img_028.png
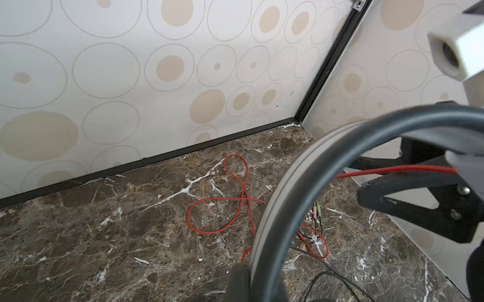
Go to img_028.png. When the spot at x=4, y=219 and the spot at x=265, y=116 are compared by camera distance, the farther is the spot at x=265, y=116.
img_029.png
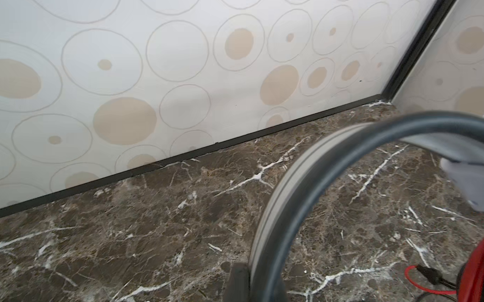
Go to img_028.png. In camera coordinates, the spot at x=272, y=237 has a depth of 6.8 cm.
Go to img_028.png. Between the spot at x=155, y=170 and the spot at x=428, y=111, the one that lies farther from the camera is the spot at x=155, y=170.
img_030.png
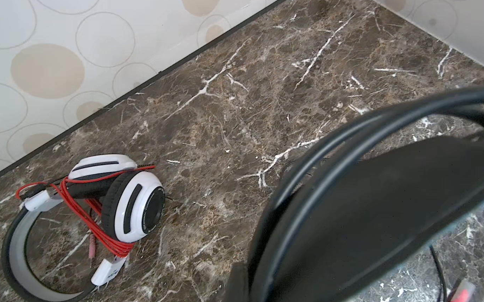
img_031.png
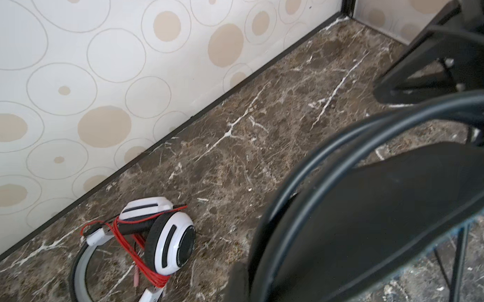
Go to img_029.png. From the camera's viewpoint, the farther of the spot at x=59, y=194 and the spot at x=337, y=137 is the spot at x=59, y=194.
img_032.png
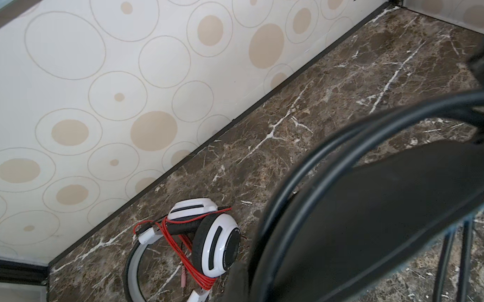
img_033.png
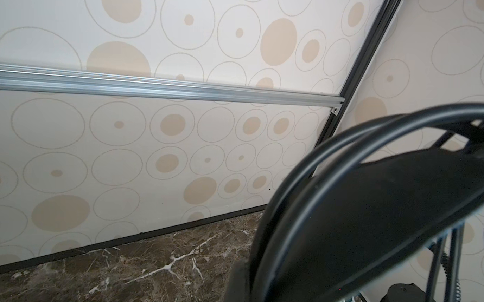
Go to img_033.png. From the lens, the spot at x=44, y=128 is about 45.9 cm away.
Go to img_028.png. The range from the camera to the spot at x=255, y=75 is 64.5 cm.
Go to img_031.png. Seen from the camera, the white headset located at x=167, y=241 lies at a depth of 39.6 cm.
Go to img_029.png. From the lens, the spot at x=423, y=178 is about 53.1 cm away.
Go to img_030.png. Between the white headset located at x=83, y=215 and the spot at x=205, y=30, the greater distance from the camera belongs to the spot at x=205, y=30.
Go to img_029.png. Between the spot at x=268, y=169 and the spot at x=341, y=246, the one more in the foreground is the spot at x=341, y=246.
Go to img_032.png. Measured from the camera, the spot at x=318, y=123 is 52.9 cm away.
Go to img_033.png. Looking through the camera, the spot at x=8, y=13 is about 34.8 cm away.
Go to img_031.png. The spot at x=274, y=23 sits 62.8 cm from the camera.
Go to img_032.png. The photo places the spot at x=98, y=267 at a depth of 55.7 cm.
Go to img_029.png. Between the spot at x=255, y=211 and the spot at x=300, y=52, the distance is 33.3 cm.
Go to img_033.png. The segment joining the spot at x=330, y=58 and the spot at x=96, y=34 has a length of 57.0 cm.
